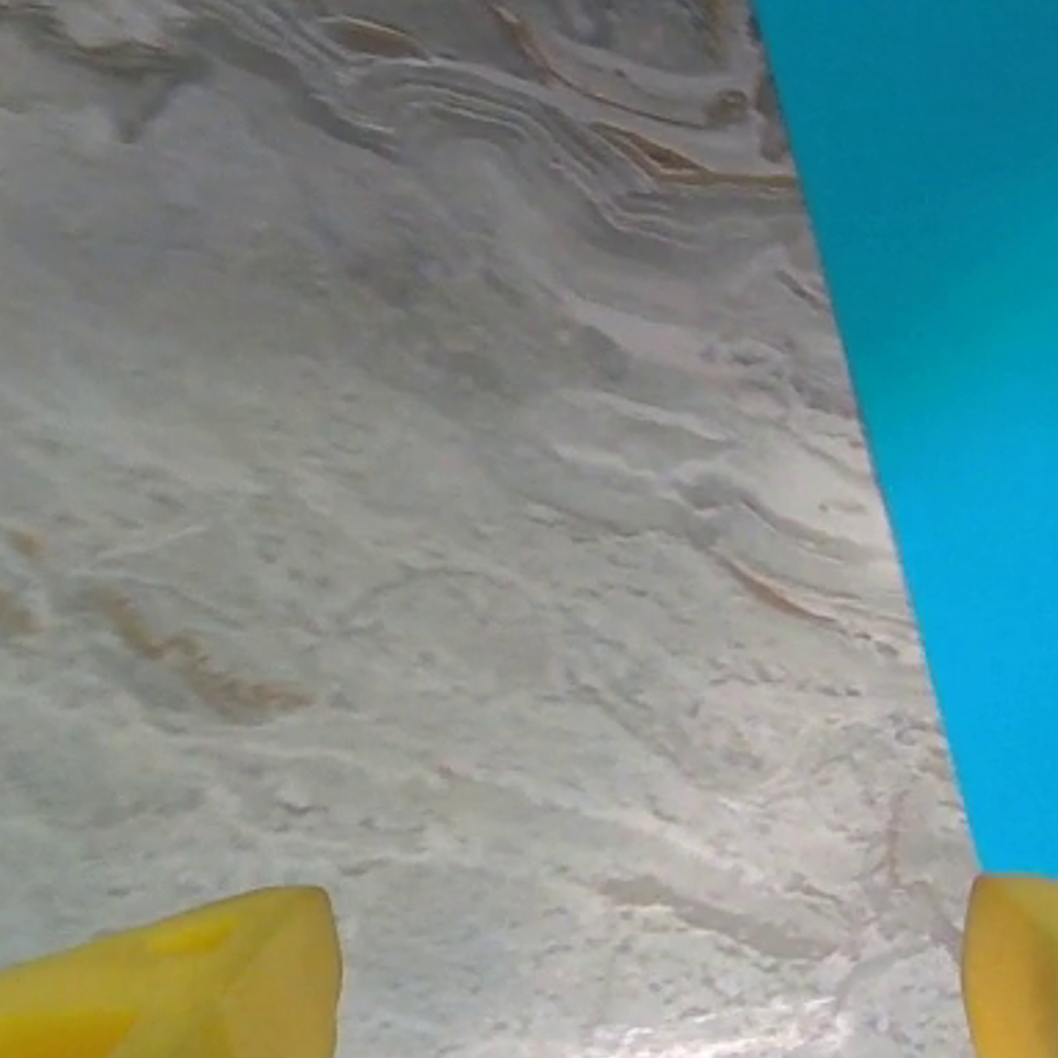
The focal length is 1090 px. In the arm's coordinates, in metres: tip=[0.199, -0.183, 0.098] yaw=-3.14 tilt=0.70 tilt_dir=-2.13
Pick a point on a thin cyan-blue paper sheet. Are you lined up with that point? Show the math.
Thin cyan-blue paper sheet: pixel (976, 100)
Spot straight below the gripper: (425, 818)
Error right in the picture ≈ 0.110 m
Error up in the picture ≈ 0.140 m
Picture right, in the arm's axes = (cos(yaw), sin(yaw)) = (cos(-3.14), sin(-3.14)) = (-1.000, -0.002)
Picture up, in the arm's axes = (-sin(yaw), cos(yaw)) = (0.002, -1.000)
Move = error right * picture right + error up * picture up = 0.110 * (-1.000, -0.002) + 0.140 * (0.002, -1.000) = (-0.110, -0.140) m
Goal = tip + move = (0.199, -0.183) + (-0.110, -0.140) = (0.089, -0.323) m
Distance to move = sqrt((-0.110)^2 + (-0.140)^2) = 0.178 m
Lined up (within 0.02 m)? 0.178 >= 0.02, so no
